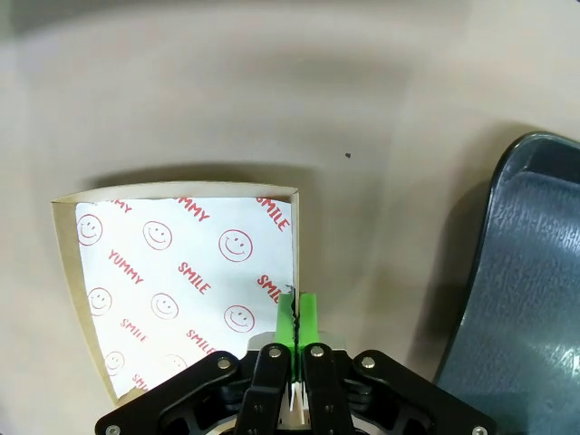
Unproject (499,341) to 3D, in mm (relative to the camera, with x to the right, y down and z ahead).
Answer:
(127, 71, 163)

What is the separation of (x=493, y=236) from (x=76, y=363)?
1.002ft

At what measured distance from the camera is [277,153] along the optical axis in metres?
0.15

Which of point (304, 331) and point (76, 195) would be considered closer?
point (304, 331)

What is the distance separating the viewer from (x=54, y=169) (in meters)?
0.17

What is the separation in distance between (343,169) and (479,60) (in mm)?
91

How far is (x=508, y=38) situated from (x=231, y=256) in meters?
0.18

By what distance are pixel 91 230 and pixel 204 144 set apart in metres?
0.07

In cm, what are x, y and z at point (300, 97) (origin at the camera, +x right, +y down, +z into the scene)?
(0.4, -5.9, 14.4)

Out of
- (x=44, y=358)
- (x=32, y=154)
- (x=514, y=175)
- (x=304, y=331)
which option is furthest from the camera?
(x=44, y=358)

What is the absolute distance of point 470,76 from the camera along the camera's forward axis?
0.13m

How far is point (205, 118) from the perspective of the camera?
0.493ft

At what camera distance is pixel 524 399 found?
175mm

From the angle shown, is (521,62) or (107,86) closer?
(521,62)

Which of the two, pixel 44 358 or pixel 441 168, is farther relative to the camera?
pixel 44 358

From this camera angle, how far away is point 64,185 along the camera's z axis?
167mm

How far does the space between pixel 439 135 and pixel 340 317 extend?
10.8cm

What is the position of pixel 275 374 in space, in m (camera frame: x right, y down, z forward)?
(-0.005, 0.044, 0.090)

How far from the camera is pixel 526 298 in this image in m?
0.15

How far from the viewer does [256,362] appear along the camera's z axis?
0.332 feet

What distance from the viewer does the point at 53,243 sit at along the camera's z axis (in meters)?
0.18

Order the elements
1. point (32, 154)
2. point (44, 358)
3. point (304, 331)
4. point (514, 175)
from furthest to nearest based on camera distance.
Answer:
point (44, 358) > point (32, 154) > point (514, 175) > point (304, 331)

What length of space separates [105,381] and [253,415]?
156mm
